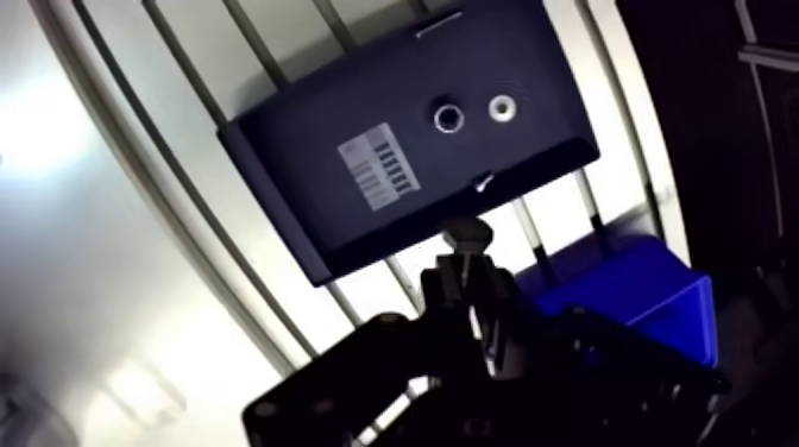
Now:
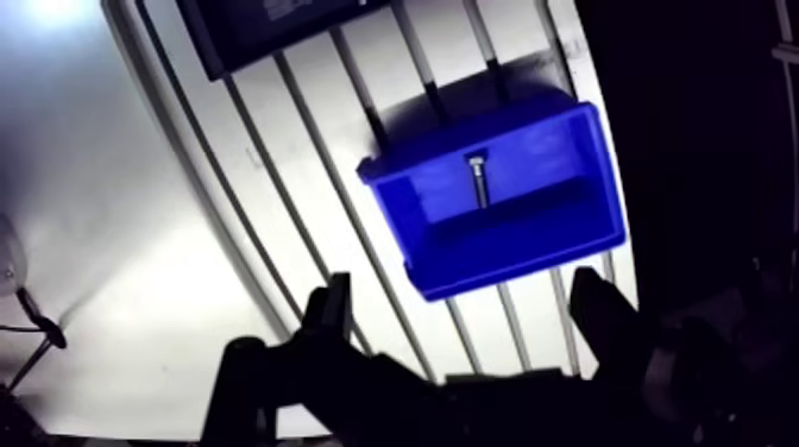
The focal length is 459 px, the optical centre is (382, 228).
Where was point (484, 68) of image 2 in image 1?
[590, 229]
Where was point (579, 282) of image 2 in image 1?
on the gripper
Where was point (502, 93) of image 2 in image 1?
[605, 247]
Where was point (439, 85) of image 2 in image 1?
[549, 250]
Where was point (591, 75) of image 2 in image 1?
[676, 214]
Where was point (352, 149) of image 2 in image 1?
hidden
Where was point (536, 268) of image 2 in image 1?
hidden
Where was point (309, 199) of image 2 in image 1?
hidden
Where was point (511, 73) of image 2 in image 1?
[613, 231]
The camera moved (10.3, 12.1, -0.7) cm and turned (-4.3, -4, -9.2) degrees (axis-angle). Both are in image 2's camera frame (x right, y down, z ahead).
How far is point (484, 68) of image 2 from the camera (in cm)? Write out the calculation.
Same point in image 1: (590, 229)
Lens distortion: too large to triangulate
Depth ≈ 31.2 cm
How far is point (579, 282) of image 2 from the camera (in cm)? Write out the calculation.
Same point in image 1: it moves with the camera, so can't triangulate
Depth ≈ 15.9 cm
